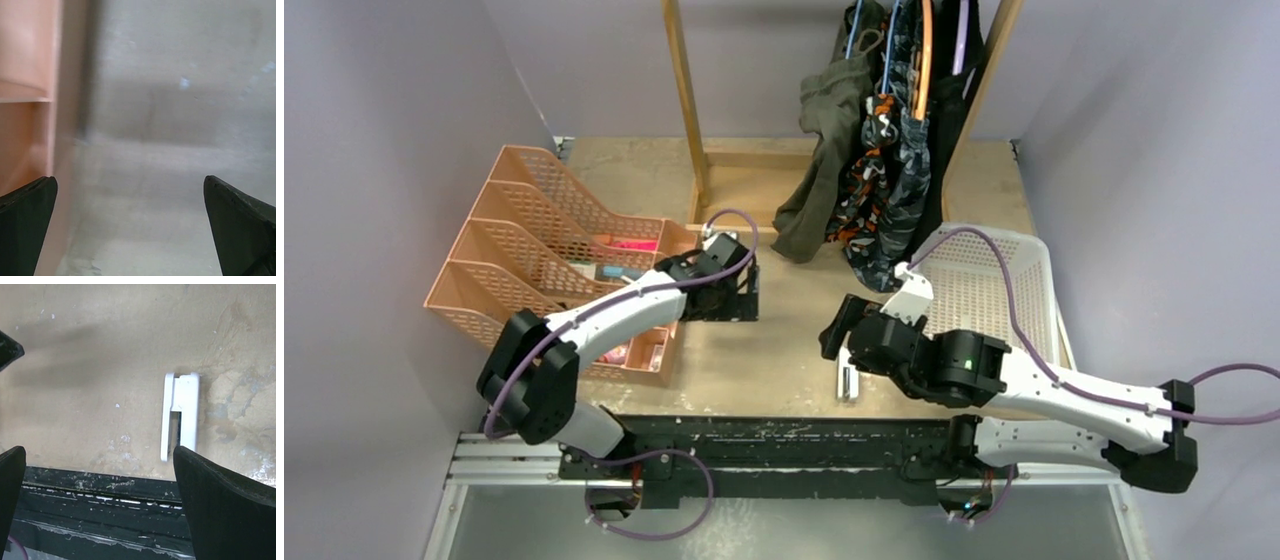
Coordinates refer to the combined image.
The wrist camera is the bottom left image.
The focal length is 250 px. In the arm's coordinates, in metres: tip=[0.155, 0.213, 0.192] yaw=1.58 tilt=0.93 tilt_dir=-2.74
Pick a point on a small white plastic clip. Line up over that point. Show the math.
Small white plastic clip: at (180, 413)
Where the gripper would land: (162, 431)
Offset right in the image ~ 0.019 m
Offset up in the image ~ 0.022 m
Image right, in the arm's axes = (cos(yaw), sin(yaw)) = (cos(1.58), sin(1.58)) = (-0.009, 1.000)
Image up, in the arm's axes = (-sin(yaw), cos(yaw)) = (-1.000, -0.009)
Move = offset right * image right + offset up * image up = 0.019 * (-0.009, 1.000) + 0.022 * (-1.000, -0.009) = (-0.022, 0.019) m
Target = tip + move = (0.155, 0.213) + (-0.022, 0.019) = (0.133, 0.232) m
Length of the move = sqrt((-0.022)**2 + 0.019**2) = 0.029 m
Lined up to begin with (within 0.02 m)? 0.029 >= 0.02, so no
